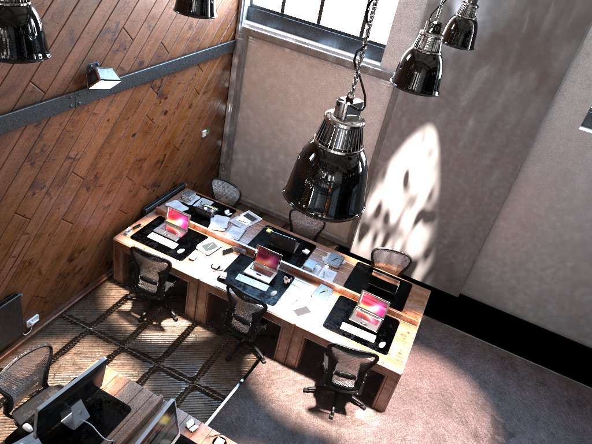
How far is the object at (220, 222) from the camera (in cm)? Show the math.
Endpoints: (211, 219), (228, 223)
Physical span ≈ 25.9 cm
Apparent span = √((228 - 211)² + (223 - 219)²) = 17 px
Focal length ≈ 510 px
Distance from the camera = focal length × physical span / apparent span = 510 × 25.9 / 17 = 777.0 cm
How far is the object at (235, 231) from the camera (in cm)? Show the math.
Endpoints: (227, 229), (242, 235)
Physical span ≈ 24.5 cm
Apparent span = √((242 - 227)² + (235 - 229)²) = 16 px
Distance from the camera = focal length × physical span / apparent span = 510 × 24.5 / 16 = 780.9 cm
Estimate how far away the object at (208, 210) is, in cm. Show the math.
Endpoints: (194, 206), (216, 213)
Physical span ≈ 34.7 cm
Apparent span = √((216 - 194)² + (213 - 206)²) = 23 px
Distance from the camera = focal length × physical span / apparent span = 510 × 34.7 / 23 = 769.4 cm
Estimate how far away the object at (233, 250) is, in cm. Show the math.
Endpoints: (222, 251), (245, 250)
Physical span ≈ 31.9 cm
Apparent span = √((245 - 222)² + (251 - 250)²) = 23 px
Distance from the camera = focal length × physical span / apparent span = 510 × 31.9 / 23 = 707.3 cm
